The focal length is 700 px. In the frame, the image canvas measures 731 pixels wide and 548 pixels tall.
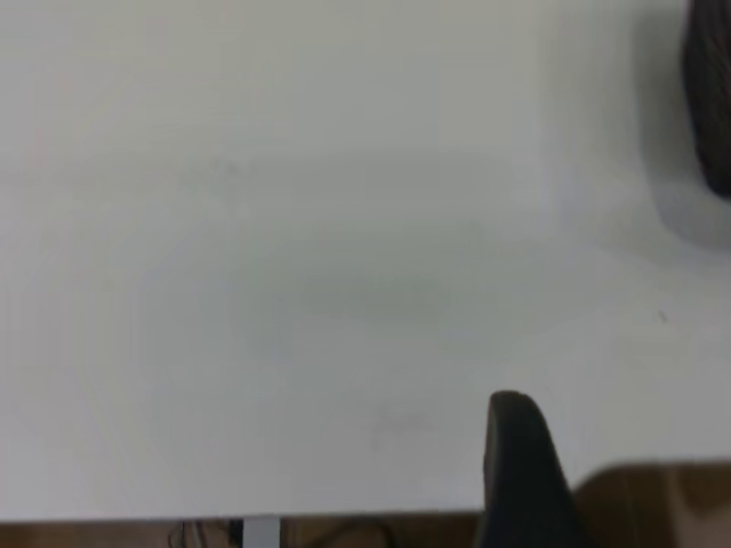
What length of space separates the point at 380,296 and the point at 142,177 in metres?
0.185

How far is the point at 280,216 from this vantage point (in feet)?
1.552

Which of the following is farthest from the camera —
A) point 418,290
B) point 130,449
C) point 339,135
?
point 339,135

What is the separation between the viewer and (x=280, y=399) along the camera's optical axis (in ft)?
1.405

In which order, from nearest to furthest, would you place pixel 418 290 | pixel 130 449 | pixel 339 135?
1. pixel 130 449
2. pixel 418 290
3. pixel 339 135

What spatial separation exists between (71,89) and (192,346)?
0.718ft

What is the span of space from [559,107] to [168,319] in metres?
0.308

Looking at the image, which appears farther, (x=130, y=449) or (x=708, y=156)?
(x=708, y=156)

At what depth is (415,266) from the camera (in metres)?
0.460

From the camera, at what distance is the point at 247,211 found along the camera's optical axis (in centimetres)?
47.4

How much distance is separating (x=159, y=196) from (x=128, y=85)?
96 mm

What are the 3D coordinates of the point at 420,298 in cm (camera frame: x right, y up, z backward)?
(3.1, -1.0, -45.2)

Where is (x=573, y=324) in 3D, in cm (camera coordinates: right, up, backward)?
(12.8, -2.7, -44.6)

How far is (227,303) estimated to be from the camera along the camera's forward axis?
1.478 feet

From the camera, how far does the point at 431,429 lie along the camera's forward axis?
0.422 metres

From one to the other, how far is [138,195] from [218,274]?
8.2cm

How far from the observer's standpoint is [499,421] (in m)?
0.114

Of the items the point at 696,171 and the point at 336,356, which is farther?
the point at 696,171

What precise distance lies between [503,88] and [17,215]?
348mm

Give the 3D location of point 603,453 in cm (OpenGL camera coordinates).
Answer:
(13.6, -10.2, -41.8)

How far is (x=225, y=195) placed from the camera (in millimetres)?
478

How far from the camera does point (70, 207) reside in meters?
0.475

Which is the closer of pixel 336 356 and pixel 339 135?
pixel 336 356
